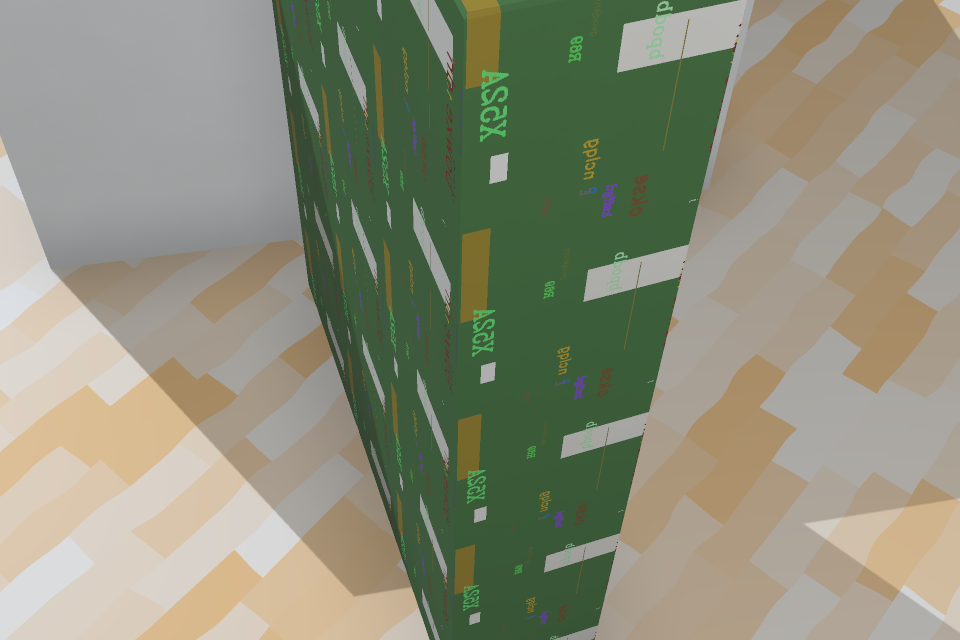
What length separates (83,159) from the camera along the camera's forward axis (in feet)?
1.617

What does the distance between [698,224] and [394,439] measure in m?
0.228

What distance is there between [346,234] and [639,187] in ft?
0.522

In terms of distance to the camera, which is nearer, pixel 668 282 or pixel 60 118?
pixel 668 282

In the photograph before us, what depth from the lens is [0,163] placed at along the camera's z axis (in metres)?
0.577

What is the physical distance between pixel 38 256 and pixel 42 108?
3.69 inches

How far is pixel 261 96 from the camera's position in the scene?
485 millimetres

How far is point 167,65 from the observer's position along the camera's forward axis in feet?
1.524

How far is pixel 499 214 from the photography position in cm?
23.5

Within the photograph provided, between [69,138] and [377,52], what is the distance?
0.256 m

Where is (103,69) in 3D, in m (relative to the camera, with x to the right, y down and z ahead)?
(-0.141, -0.094, 0.461)

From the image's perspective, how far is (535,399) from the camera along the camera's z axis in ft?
0.953

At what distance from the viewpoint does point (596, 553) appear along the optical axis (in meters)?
0.369

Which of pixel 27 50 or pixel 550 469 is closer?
pixel 550 469

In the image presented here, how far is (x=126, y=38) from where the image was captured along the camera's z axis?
0.452 meters

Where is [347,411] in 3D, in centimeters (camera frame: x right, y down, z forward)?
(-5.3, 3.7, 49.5)

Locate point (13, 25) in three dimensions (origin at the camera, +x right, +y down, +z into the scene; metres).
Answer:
(-0.166, -0.105, 0.438)

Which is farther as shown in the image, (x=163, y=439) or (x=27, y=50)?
(x=163, y=439)

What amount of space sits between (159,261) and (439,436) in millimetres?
270

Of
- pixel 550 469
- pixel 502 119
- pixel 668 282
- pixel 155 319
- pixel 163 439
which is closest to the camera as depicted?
pixel 502 119

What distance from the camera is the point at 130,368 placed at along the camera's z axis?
19.91 inches

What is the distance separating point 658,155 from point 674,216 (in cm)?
2.0

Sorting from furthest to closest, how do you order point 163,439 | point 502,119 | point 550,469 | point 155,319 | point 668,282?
point 155,319 → point 163,439 → point 550,469 → point 668,282 → point 502,119
